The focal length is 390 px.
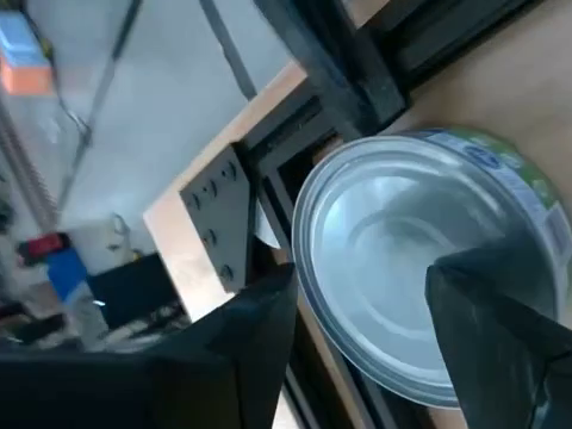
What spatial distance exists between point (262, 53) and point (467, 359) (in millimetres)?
1103

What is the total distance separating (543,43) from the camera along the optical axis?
3.59 inches

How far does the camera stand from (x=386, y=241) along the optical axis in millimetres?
115

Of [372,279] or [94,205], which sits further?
[94,205]

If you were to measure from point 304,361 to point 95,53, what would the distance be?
77.09 inches

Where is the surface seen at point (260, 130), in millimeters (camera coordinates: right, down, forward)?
(-10, -33, 152)

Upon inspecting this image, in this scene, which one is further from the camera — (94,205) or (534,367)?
(94,205)

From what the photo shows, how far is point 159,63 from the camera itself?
145.6cm

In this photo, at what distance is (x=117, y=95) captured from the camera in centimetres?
176.9

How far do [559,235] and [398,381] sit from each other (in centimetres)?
7.0

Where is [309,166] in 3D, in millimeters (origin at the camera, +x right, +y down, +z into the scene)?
(10, -19, 154)

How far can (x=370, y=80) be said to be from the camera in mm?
112

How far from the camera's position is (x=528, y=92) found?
0.318ft

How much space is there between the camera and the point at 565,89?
0.297 feet

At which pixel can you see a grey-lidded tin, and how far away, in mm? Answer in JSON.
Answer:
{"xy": [420, 227], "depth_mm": 106}

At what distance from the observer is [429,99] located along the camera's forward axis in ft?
0.385

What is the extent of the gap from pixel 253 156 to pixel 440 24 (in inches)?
3.42

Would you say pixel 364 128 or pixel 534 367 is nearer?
pixel 534 367
